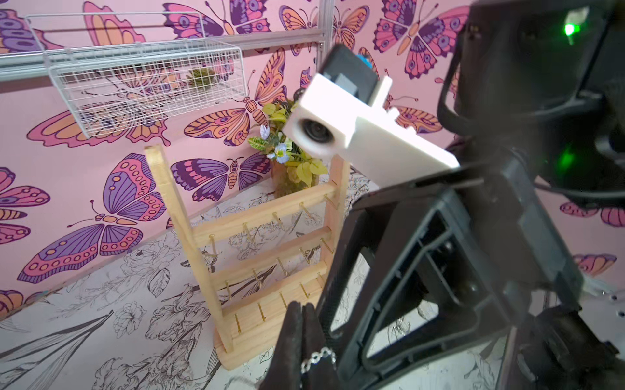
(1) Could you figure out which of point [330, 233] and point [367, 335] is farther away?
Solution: point [330, 233]
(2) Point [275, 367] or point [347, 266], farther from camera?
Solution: point [347, 266]
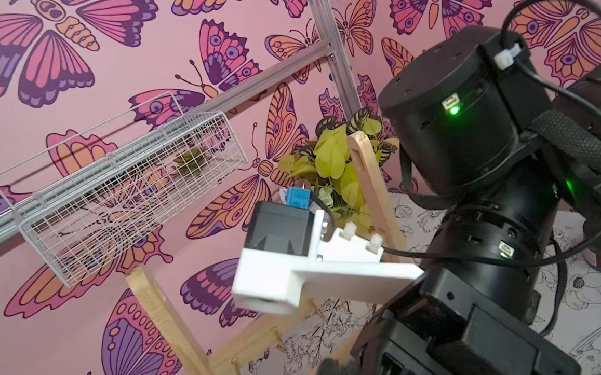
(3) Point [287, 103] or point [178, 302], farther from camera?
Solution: point [287, 103]
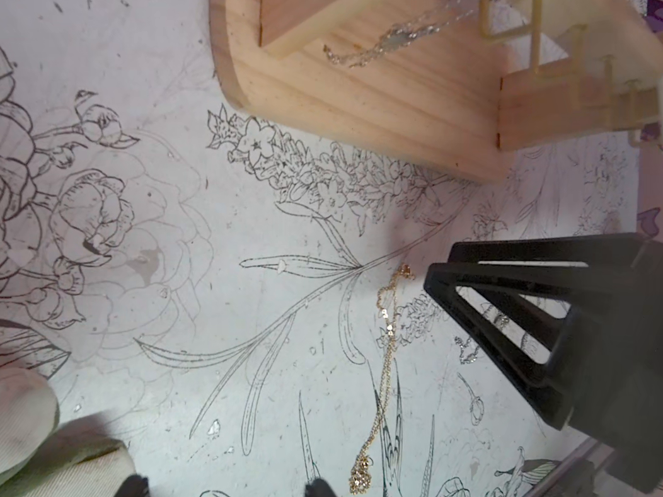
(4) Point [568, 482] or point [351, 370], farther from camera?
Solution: point [568, 482]
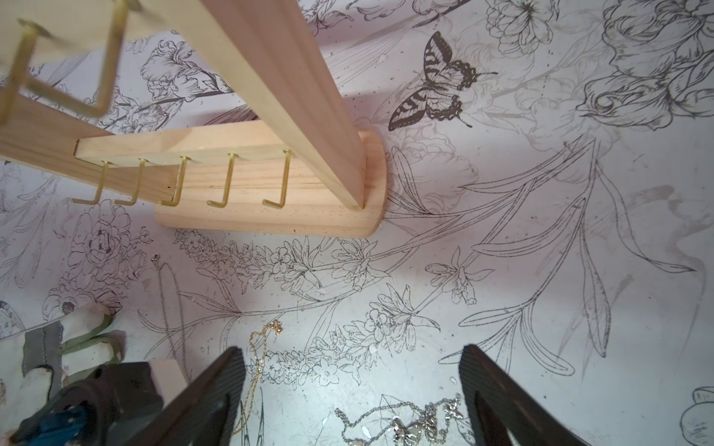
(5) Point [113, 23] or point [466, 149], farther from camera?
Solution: point [466, 149]
